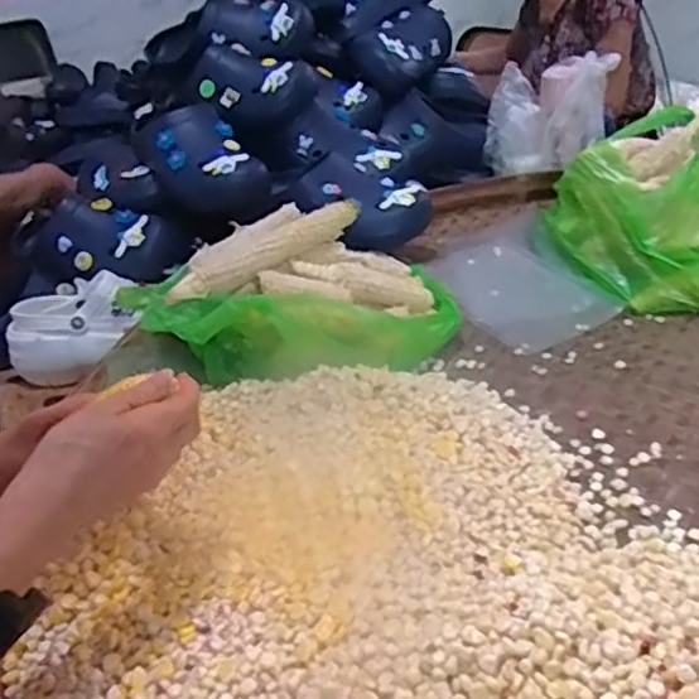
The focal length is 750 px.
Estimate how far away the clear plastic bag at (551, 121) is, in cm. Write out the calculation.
Edge pixels: (488, 115), (605, 115)
Actual size ≈ 18.6 cm
Size in pixels = 605 - 488 = 117 px
Depth = focal length × actual size / size in pixels = 750 × 18.6 / 117 = 119.2 cm
